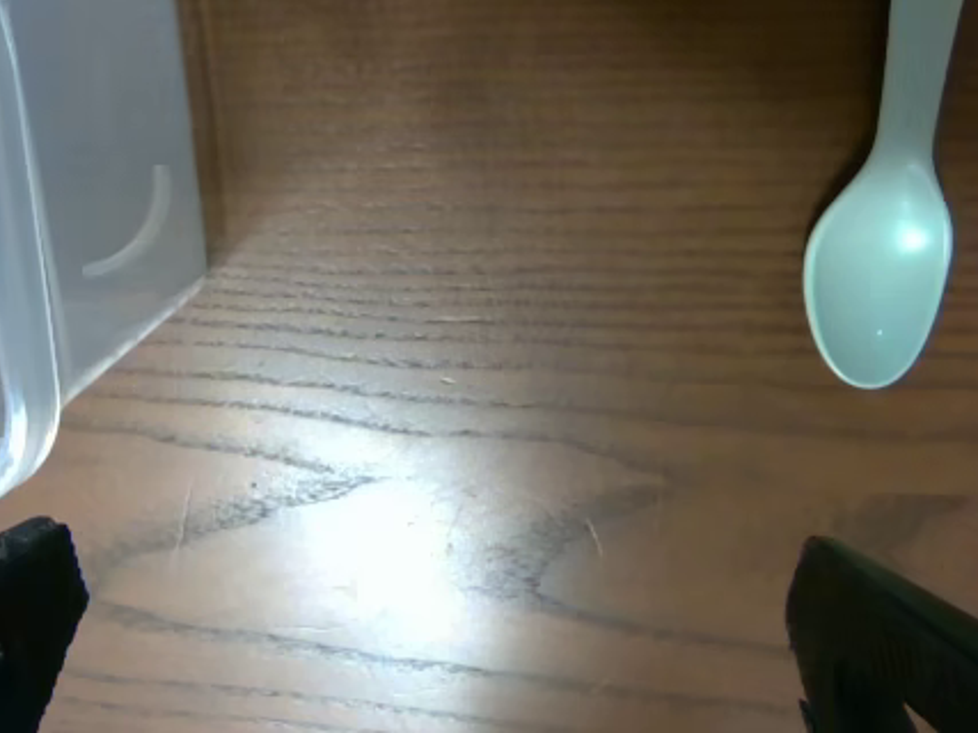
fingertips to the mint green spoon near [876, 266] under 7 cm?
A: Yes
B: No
B
